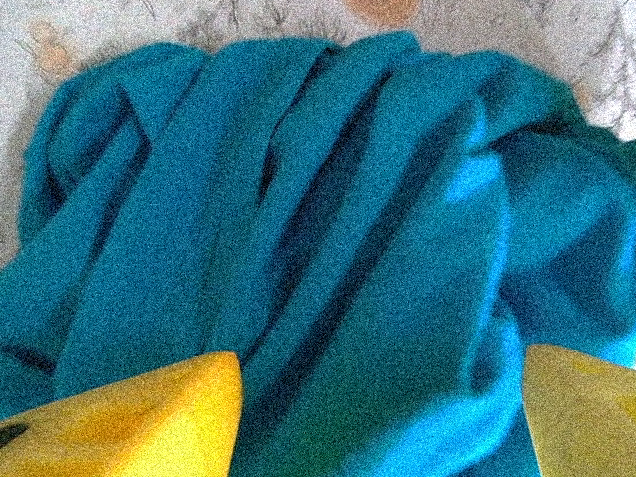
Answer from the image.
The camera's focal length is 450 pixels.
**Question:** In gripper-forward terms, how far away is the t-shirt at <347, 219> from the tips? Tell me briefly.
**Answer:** I'd say 30 mm.

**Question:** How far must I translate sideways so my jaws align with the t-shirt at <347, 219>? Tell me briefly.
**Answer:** Roughly 8 mm left.

